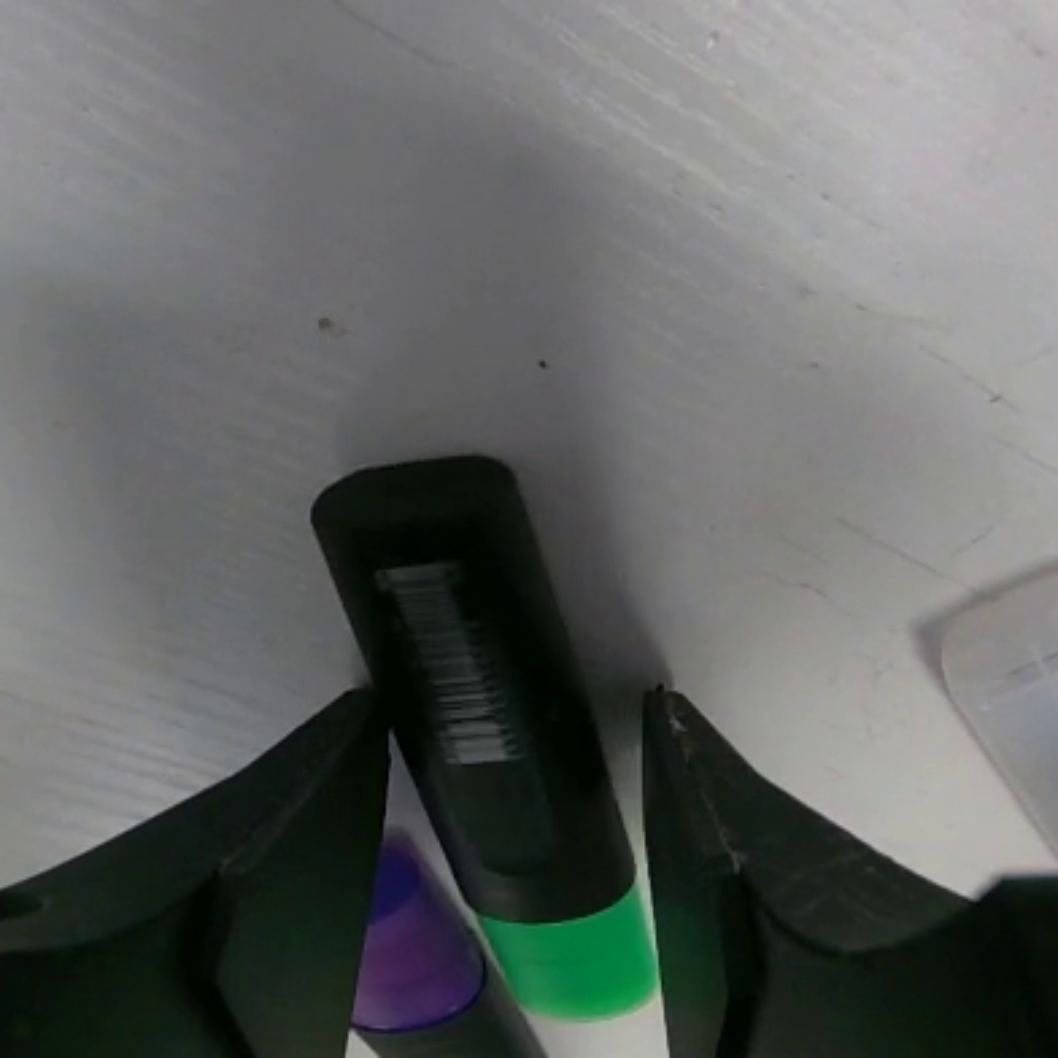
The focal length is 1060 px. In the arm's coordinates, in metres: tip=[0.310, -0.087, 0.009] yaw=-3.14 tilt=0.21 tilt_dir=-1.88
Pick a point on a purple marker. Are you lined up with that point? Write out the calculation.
Purple marker: at (435, 1013)
Going straight down, the gripper lands at: (511, 712)
Offset right in the image ≈ -0.014 m
Offset up in the image ≈ -0.058 m
Image right, in the arm's axes = (cos(yaw), sin(yaw)) = (cos(-3.14), sin(-3.14)) = (-1.000, -0.002)
Image up, in the arm's axes = (-sin(yaw), cos(yaw)) = (0.002, -1.000)
Move = offset right × image right + offset up × image up = -0.014 × (-1.000, -0.002) + (-0.058) × (0.002, -1.000) = (0.014, 0.058) m
Goal = tip + move = (0.310, -0.087) + (0.014, 0.058) = (0.324, -0.029) m
Length of the move = √(0.014² + 0.058²) = 0.060 m
Lined up (within 0.02 m)? 0.060 ≥ 0.02, so no
